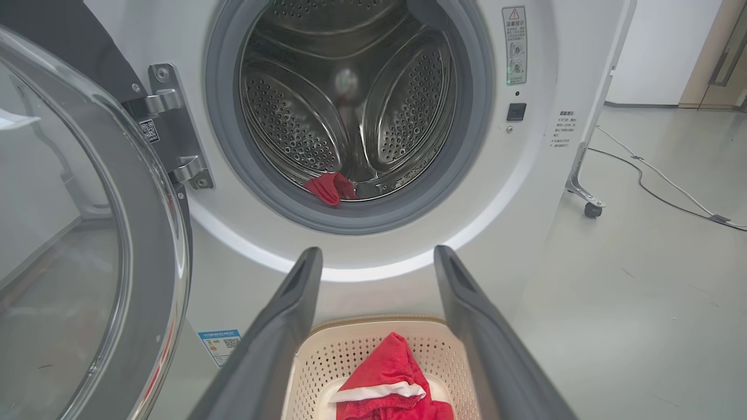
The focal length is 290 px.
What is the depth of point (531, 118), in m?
0.34
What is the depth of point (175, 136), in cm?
30.2
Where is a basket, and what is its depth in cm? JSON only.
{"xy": [335, 349], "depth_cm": 49.0}
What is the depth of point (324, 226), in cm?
40.0
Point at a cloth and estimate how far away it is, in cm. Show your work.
Position in the image: (330, 185)
Edges: (315, 195), (350, 181)
Span in pixels = sqrt((350 - 315)^2 + (195 - 181)^2) = 38 px
Real span: about 5.5 cm
Distance = focal length * real span / span in pixels = 290 * 5.5 / 38 = 42.0 cm
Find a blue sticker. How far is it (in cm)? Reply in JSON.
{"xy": [219, 340], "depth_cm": 48.4}
